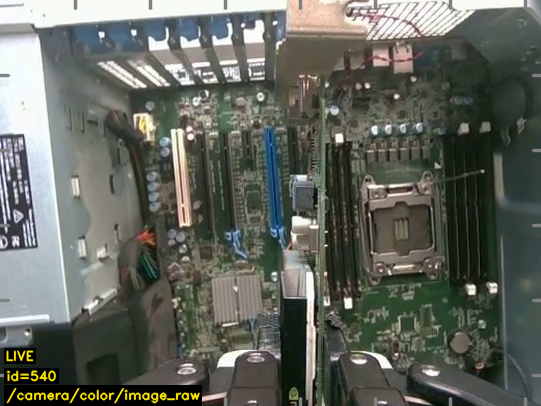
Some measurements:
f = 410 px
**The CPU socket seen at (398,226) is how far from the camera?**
37.7 cm

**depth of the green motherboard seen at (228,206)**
37.3 cm

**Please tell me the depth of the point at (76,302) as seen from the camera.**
24.3 cm

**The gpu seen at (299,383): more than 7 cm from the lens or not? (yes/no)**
yes

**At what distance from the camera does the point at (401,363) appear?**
38.7 cm

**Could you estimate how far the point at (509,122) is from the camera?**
34.7 cm

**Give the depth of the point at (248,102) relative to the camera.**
37.2 cm

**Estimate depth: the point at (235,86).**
37.1 cm

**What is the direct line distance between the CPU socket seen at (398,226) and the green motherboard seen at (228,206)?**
15.8 cm

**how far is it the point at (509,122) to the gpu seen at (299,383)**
32.4 cm

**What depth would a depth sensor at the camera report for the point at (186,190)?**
36.3 cm

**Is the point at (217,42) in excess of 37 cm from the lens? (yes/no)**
no

